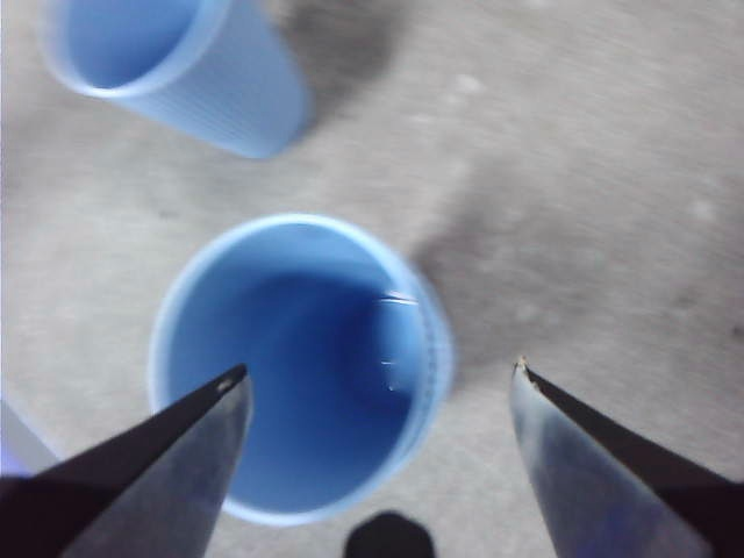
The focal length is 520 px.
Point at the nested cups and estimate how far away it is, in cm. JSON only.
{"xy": [290, 350], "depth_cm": 20.6}
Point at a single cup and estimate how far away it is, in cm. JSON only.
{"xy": [174, 71], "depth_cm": 19.9}
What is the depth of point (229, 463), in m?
0.116
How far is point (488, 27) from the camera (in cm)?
27.3
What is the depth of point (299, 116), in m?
0.289
